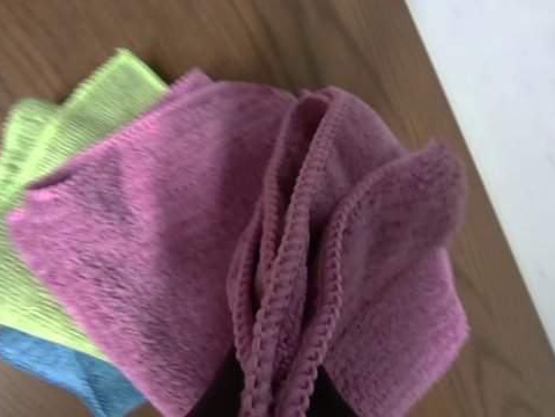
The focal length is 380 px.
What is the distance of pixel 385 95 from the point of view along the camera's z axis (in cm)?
31.4

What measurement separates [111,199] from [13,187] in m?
0.041

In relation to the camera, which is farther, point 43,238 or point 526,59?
point 526,59

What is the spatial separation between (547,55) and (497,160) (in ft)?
0.348

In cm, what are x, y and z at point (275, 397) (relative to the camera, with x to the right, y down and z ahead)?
(0.0, 3.5, 6.8)

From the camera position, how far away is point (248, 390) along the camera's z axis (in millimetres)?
62

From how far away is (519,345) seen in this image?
0.438 m

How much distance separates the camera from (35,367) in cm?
17.4

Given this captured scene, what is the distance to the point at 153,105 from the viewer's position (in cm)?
18.4

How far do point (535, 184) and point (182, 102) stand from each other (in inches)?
14.19

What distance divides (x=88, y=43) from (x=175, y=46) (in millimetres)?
49

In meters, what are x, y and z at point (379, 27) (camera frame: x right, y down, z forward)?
(0.083, -0.147, 0.307)

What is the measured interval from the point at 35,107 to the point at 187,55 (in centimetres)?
9.9

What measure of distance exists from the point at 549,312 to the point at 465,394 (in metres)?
0.165

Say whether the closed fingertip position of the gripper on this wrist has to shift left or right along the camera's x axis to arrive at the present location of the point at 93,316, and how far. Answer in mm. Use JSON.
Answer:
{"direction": "left", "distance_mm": 75}

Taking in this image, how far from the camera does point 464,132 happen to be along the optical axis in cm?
38.0

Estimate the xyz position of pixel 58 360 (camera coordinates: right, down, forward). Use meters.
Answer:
(-0.106, 0.073, 0.176)

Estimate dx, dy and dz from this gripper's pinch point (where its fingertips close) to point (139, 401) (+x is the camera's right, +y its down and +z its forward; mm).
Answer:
(-70, 70, 104)

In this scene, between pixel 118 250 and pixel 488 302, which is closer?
pixel 118 250

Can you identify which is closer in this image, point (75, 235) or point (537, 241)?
point (75, 235)

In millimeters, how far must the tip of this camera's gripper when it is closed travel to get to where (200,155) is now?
108

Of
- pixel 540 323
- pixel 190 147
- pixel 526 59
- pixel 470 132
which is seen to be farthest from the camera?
pixel 540 323

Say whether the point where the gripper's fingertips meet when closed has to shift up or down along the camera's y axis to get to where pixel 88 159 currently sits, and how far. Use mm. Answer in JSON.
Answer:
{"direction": "up", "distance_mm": 56}

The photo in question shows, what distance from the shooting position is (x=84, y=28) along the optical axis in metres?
0.200

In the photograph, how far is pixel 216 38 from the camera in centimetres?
23.8

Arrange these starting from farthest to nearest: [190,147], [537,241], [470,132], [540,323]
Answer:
1. [540,323]
2. [537,241]
3. [470,132]
4. [190,147]

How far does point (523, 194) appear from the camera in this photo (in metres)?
0.390
